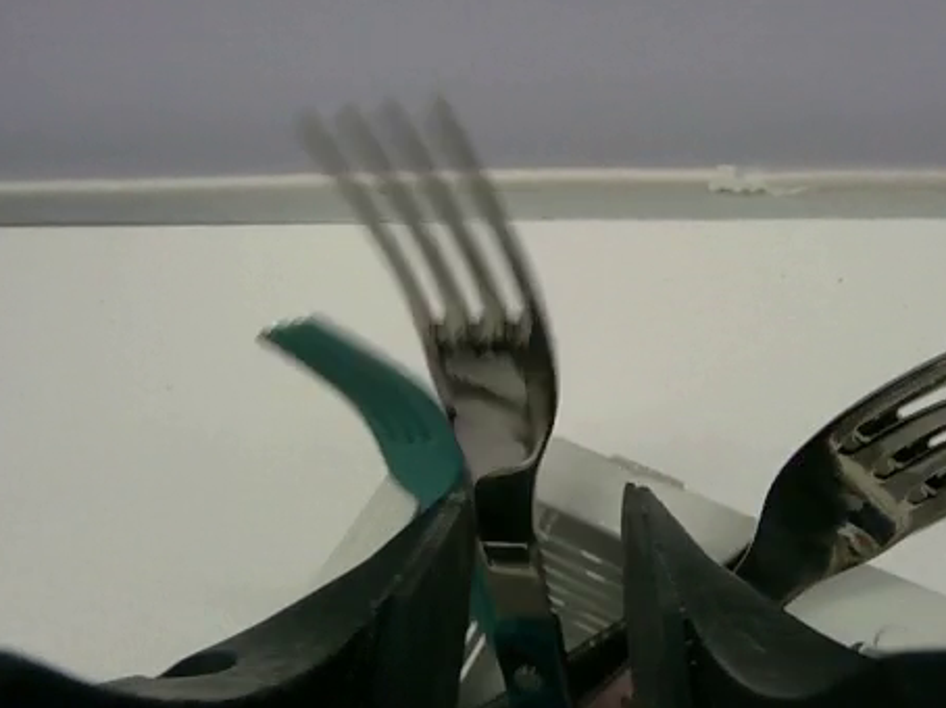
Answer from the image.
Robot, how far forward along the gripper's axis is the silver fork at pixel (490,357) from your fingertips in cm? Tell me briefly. The silver fork at pixel (490,357) is 1.7 cm ahead.
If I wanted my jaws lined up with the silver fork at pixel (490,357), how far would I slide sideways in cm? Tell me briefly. Best guess: 0.9 cm to the left.
